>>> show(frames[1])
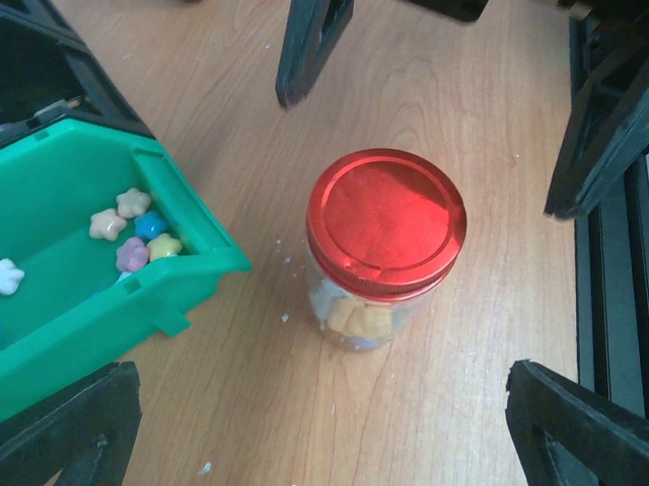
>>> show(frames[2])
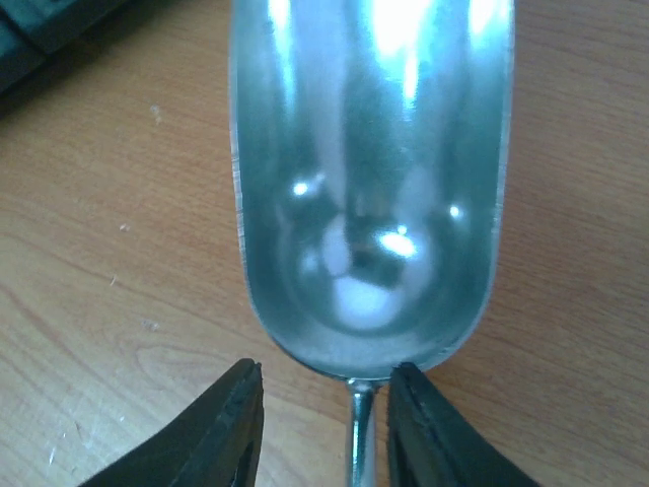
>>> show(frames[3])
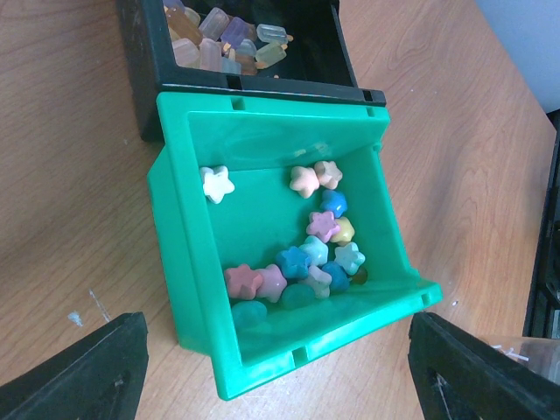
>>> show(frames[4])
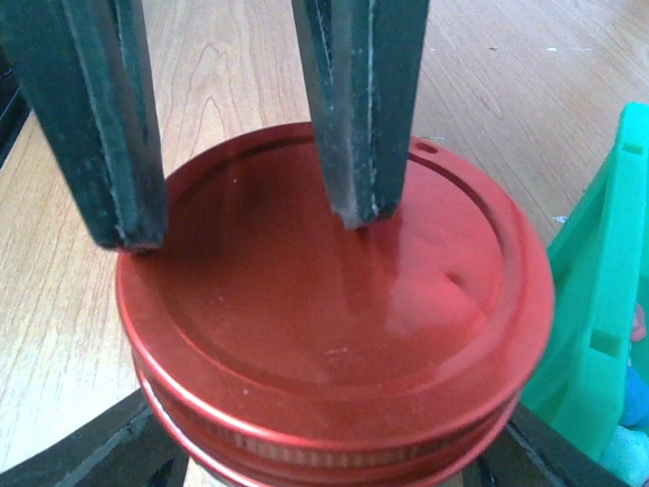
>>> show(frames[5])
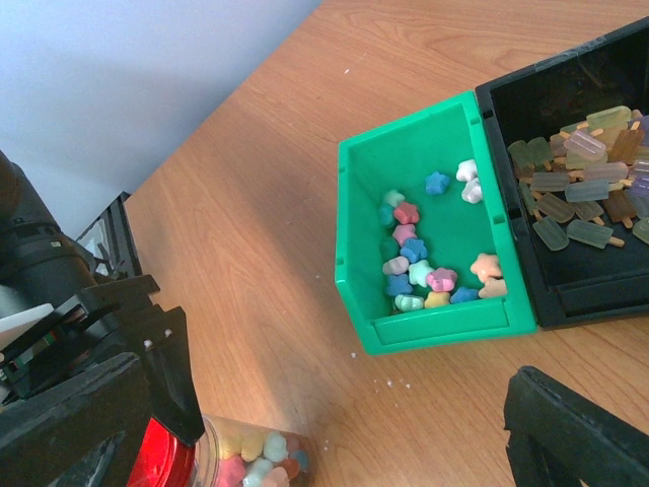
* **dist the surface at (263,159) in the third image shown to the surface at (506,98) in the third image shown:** 48.9 centimeters
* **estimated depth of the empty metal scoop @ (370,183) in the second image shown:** 11.6 centimeters
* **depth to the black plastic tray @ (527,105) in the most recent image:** 30.7 centimeters
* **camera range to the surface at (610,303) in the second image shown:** 11.3 centimeters
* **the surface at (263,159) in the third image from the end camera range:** 22.6 centimeters
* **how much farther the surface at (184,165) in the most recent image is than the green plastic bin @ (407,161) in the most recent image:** 31.4 centimeters
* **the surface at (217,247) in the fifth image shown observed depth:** 51.7 centimeters
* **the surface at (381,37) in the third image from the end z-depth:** 37.5 centimeters
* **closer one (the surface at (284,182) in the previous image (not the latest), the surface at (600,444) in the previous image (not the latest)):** the surface at (284,182) in the previous image (not the latest)
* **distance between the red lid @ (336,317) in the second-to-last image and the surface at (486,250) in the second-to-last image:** 2.5 centimeters
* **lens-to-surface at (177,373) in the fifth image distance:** 23.5 centimeters
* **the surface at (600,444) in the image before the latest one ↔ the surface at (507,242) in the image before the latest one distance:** 6.4 centimeters
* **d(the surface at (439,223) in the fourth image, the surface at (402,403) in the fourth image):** 3.0 centimeters
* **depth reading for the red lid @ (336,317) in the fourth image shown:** 5.5 centimeters
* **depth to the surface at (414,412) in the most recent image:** 29.2 centimeters
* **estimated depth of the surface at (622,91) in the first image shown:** 13.7 centimeters
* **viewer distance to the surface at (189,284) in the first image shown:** 20.9 centimeters
